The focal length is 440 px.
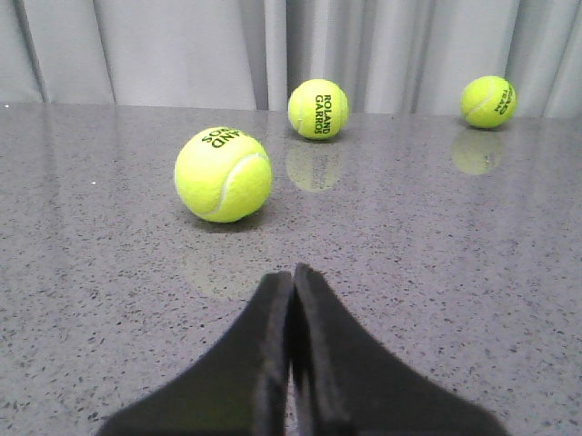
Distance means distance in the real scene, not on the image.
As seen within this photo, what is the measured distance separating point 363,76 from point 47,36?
429 millimetres

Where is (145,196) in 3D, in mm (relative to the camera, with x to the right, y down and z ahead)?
(-120, -1, 367)

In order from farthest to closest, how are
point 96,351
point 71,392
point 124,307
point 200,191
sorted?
1. point 200,191
2. point 124,307
3. point 96,351
4. point 71,392

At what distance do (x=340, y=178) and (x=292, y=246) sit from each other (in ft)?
0.434

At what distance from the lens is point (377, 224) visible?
333 mm

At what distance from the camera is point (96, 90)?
2.079ft

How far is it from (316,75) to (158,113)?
223 millimetres

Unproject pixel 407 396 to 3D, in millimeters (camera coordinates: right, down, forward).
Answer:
(16, 28, 63)

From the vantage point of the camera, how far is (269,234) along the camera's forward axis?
0.315 meters

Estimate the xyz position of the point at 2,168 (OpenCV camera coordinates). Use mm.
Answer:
(-269, -27, 418)

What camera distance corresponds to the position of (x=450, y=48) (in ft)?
2.027

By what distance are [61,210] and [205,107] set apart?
1.110 feet

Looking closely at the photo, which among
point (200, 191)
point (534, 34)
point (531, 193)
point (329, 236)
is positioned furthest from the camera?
point (534, 34)

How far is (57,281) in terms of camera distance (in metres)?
0.260

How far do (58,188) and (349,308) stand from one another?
274mm

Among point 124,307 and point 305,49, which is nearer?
point 124,307

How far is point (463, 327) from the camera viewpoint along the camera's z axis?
0.233 meters

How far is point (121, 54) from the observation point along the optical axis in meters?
0.615

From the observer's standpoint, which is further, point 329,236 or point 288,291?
point 329,236

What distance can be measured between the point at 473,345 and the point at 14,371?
8.42 inches

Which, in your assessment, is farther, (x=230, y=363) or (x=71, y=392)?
(x=71, y=392)

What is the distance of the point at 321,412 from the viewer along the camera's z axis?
6.5 centimetres

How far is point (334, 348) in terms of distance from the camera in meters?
0.078
